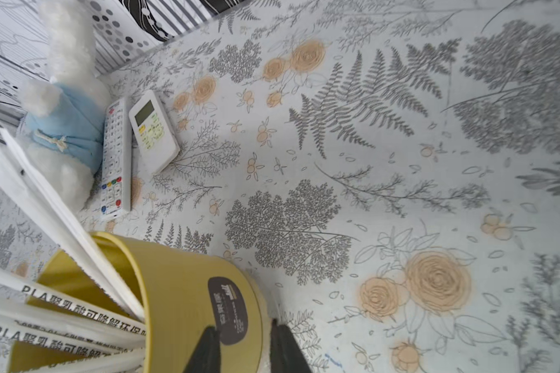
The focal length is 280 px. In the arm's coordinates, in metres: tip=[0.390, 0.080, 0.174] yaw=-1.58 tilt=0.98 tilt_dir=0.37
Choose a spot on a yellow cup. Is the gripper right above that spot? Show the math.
Yellow cup: at (195, 291)
Spot straight below the gripper: (341, 326)
Gap right in the picture ≈ -0.052 m
Gap up in the picture ≈ 0.019 m
Picture right, in the arm's axes = (cos(yaw), sin(yaw)) = (cos(-1.58), sin(-1.58)) = (-0.009, -1.000)
Picture up, in the arm's axes = (-sin(yaw), cos(yaw)) = (1.000, -0.009)
Move = gap right · picture right + gap up · picture up = -0.052 · (-0.009, -1.000) + 0.019 · (1.000, -0.009) = (0.019, 0.052) m
New position = tip + move = (0.390, 0.080) + (0.019, 0.052) = (0.409, 0.132) m
Distance to move = √(0.019² + 0.052²) = 0.055 m
Lined up (within 0.02 m)? 0.055 ≥ 0.02, so no
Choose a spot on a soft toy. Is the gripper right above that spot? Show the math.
Soft toy: at (65, 105)
Spot straight below the gripper: (341, 326)
Gap right in the picture ≈ -0.303 m
Gap up in the picture ≈ 0.242 m
Picture right, in the arm's axes = (cos(yaw), sin(yaw)) = (cos(-1.58), sin(-1.58)) = (-0.009, -1.000)
Picture up, in the arm's axes = (-sin(yaw), cos(yaw)) = (1.000, -0.009)
Move = gap right · picture right + gap up · picture up = -0.303 · (-0.009, -1.000) + 0.242 · (1.000, -0.009) = (0.245, 0.301) m
New position = tip + move = (0.390, 0.080) + (0.245, 0.301) = (0.635, 0.381) m
Distance to move = √(0.245² + 0.301²) = 0.388 m
Lined up (within 0.02 m)? 0.388 ≥ 0.02, so no
